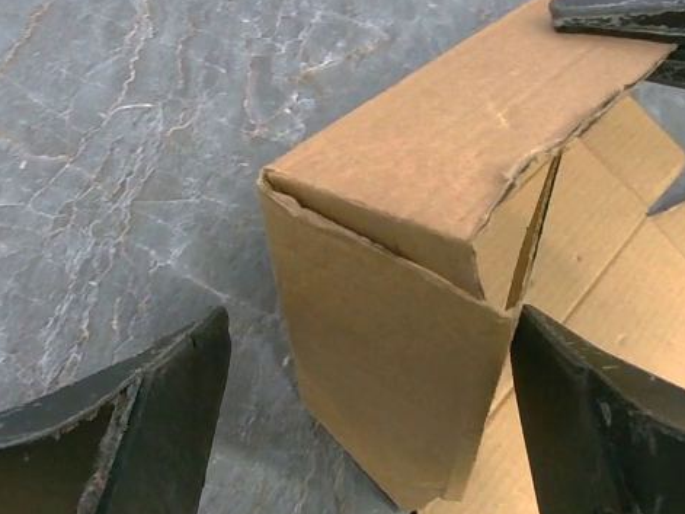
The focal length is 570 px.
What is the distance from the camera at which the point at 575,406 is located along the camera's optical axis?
0.099 meters

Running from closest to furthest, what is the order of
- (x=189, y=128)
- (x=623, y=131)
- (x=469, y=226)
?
(x=469, y=226), (x=189, y=128), (x=623, y=131)

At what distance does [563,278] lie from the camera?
0.224 metres

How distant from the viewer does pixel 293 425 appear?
174 millimetres

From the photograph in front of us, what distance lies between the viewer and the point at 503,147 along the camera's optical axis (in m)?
0.093

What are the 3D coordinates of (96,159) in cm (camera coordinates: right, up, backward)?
(-7.9, 3.2, -18.8)

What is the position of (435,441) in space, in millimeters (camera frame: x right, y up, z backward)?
(21, -41, -127)

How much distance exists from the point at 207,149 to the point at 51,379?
88 mm

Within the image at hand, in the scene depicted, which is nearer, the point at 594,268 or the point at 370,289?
the point at 370,289

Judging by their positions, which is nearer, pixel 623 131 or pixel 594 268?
pixel 594 268

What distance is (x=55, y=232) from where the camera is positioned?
17.6cm

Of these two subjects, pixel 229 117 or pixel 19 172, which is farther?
pixel 229 117

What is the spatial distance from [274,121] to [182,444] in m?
0.132

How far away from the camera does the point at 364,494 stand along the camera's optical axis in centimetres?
17.3

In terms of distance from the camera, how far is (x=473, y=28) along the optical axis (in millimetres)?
266

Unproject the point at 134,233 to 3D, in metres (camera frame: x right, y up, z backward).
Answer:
(-0.065, 0.007, -0.182)

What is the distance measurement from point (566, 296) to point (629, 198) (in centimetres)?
6.7

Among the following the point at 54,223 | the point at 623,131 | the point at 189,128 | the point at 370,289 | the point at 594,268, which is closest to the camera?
the point at 370,289

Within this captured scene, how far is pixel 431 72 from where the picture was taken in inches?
5.03

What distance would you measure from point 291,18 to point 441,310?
0.181 meters

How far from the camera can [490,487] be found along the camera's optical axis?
0.183m

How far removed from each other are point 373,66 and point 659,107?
16.1 cm

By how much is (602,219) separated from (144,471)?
213 mm
